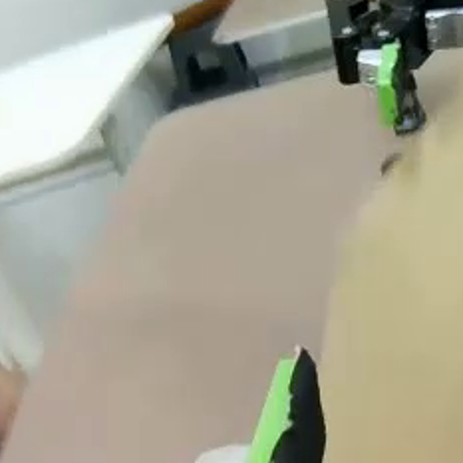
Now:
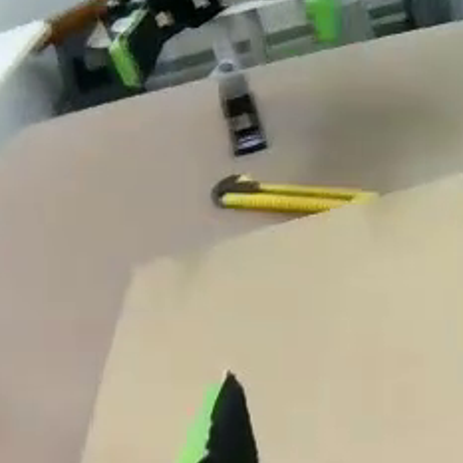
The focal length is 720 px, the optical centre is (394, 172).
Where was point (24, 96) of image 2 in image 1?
[137, 95]
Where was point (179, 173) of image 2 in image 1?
[343, 153]
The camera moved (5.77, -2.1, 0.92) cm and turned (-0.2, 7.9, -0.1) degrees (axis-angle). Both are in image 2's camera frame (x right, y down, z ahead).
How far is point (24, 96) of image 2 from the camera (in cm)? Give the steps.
Match in image 1: (137, 95)
Lens distortion: too large to triangulate
Depth ≈ 242.6 cm
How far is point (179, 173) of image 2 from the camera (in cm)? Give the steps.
Match in image 1: (343, 153)
Lens distortion: too large to triangulate
Depth ≈ 62.6 cm
